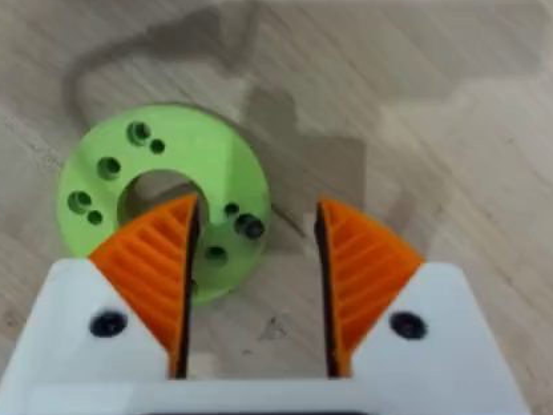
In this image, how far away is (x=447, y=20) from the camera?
8.15 inches

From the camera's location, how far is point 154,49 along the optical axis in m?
0.201

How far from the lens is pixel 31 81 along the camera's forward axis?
200 millimetres

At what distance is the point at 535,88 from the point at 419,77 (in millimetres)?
51

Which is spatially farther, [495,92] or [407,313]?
[495,92]

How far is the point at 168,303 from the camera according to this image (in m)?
0.123

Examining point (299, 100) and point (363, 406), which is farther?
point (299, 100)

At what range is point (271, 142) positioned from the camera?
215 millimetres

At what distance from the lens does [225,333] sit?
0.782 ft

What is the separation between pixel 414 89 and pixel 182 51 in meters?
0.101

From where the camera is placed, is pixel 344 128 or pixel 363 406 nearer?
pixel 363 406

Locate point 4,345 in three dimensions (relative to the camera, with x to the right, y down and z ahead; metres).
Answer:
(-0.133, 0.068, 0.231)

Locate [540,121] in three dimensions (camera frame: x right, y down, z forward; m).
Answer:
(0.116, -0.038, 0.222)

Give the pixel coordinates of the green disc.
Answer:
(161,194)

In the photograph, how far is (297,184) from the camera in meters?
0.221

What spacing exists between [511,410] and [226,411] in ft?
0.182

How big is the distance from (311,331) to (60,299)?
0.146 metres

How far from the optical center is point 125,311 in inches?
4.56
